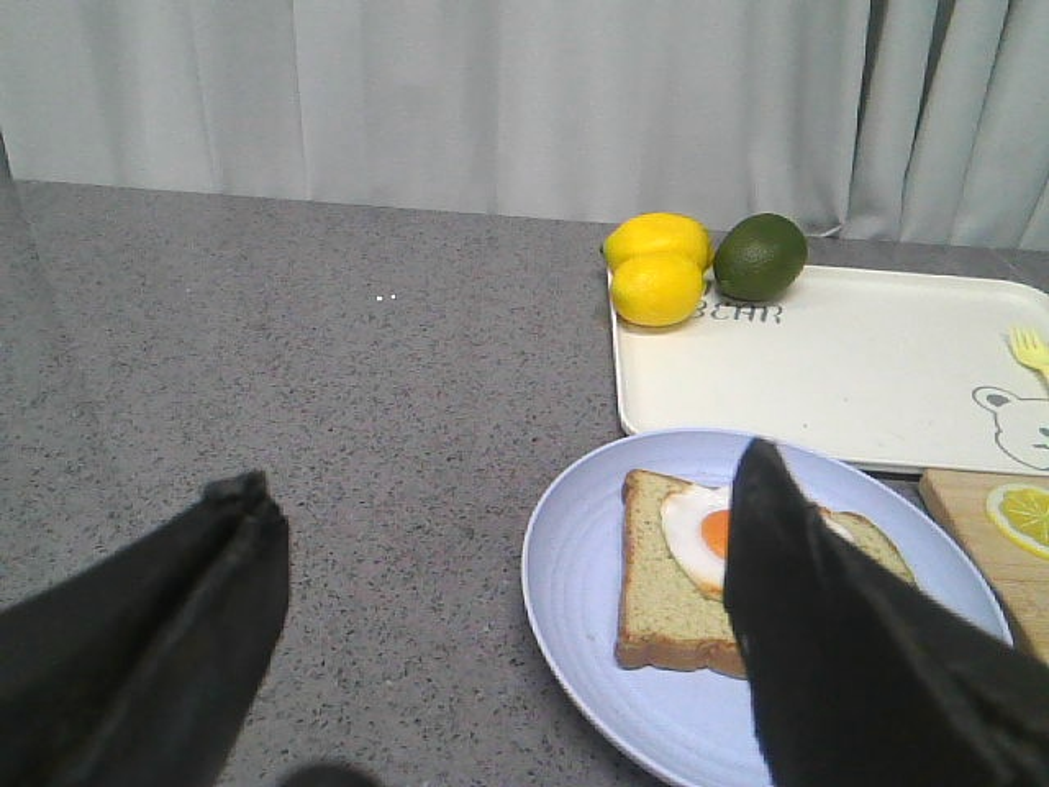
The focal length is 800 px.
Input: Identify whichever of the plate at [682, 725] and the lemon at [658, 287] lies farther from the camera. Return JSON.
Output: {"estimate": "lemon"}
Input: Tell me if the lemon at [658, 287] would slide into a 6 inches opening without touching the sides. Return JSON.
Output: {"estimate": true}
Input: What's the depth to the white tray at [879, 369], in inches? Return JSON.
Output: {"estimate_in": 23.4}
